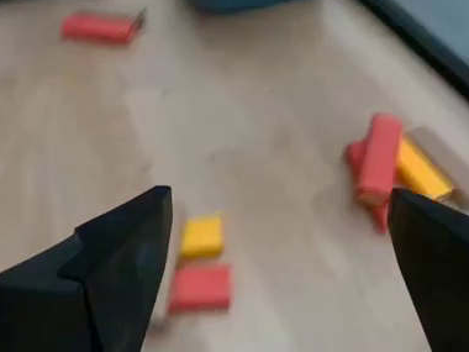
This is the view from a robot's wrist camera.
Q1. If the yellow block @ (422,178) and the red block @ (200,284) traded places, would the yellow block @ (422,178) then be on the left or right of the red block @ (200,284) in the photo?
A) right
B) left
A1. B) left

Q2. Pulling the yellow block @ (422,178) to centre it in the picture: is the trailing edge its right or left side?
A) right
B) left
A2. A) right

